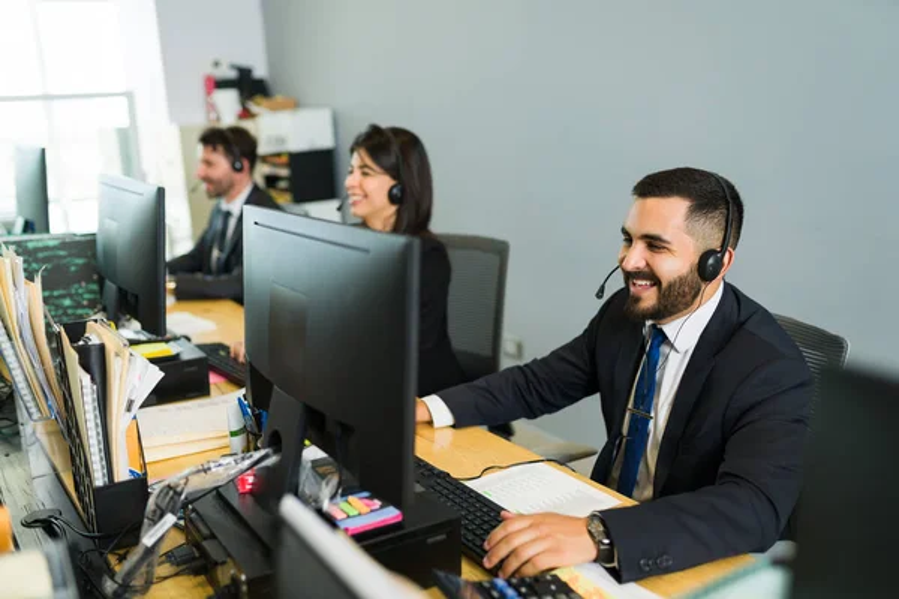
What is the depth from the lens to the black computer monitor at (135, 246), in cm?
181.0
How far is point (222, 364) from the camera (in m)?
2.041
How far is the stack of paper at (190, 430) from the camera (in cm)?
158.1
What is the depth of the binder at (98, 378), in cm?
111.6
